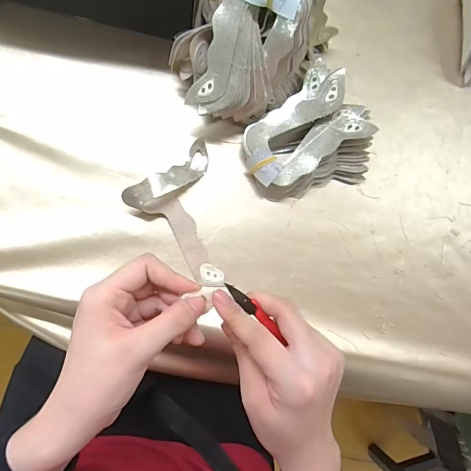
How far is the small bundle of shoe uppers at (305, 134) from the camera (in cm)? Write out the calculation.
Edges: (248, 172), (364, 107)
Actual size: about 13.6 cm
Apparent size = sqrt((364 - 248)^2 + (172 - 107)^2) = 133 px
Focal length: about 400 px
Distance from the camera = focal length * actual size / apparent size = 400 * 13.6 / 133 = 40.9 cm
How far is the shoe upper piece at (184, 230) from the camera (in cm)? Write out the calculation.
Edges: (127, 187), (210, 308)
Actual size: about 14.3 cm
Apparent size = sqrt((210 - 127)^2 + (308 - 187)^2) = 147 px
Distance from the camera = focal length * actual size / apparent size = 400 * 14.3 / 147 = 38.9 cm
